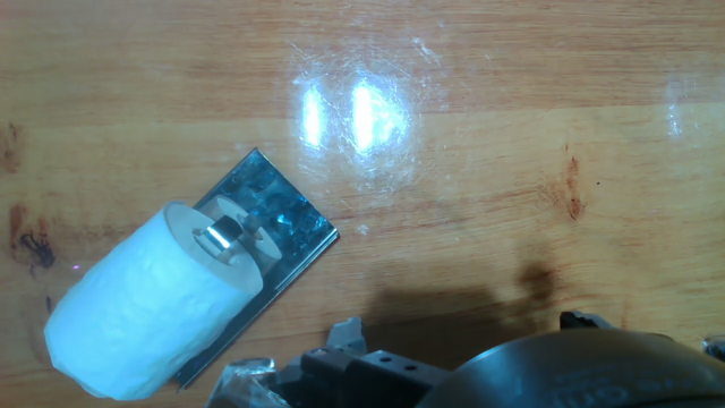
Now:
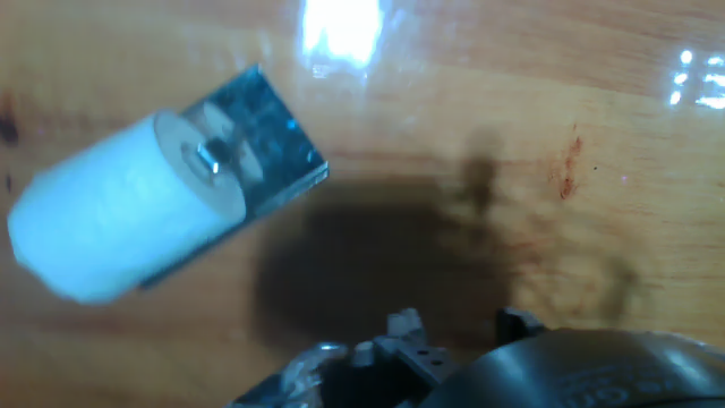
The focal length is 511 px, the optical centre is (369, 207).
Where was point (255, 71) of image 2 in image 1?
[256, 154]
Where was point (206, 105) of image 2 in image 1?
[219, 199]
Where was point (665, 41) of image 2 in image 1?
[634, 51]
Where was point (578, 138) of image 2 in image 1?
[573, 158]
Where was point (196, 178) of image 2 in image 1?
[210, 258]
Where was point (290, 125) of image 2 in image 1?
[296, 198]
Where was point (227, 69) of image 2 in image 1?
[231, 159]
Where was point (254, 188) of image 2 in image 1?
[273, 267]
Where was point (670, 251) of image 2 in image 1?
[699, 251]
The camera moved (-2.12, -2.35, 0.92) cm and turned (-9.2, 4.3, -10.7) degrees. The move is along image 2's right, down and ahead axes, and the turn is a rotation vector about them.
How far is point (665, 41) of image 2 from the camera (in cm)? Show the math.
In image 1: (634, 51)
Lens distortion: small
Corrected for the turn = (634, 51) rotated by (9.2, -4.3, 10.7) degrees = (632, 15)
Disparity in x = 632 − 665 = -33 px
Pixels from centre = 632 − 369 = 263 px
Depth = (focal length × move right − pixels from centre × move ahead) ÷ disparity = (511 × (-2.12) − 263 × 0.92) ÷ (-33) = (-1083.32 − 241.96) ÷ (-33) = -1325.28 ÷ (-33) = 40.2 cm
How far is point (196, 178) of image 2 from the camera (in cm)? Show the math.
In image 1: (210, 258)
Lens distortion: small
Corrected for the turn = (210, 258) rotated by (9.2, -4.3, 10.7) degrees = (167, 141)
Disparity in y = 141 − 178 = -37 px
Pixels from centre = 141 − 207 = -66 px
Depth = (focal length × move down − pixels from centre × move ahead) ÷ disparity = (511 × (-2.35) − (-66) × 0.92) ÷ (-37) = (-1200.85 − (-60.72)) ÷ (-37) = -1140.13 ÷ (-37) = 30.8 cm
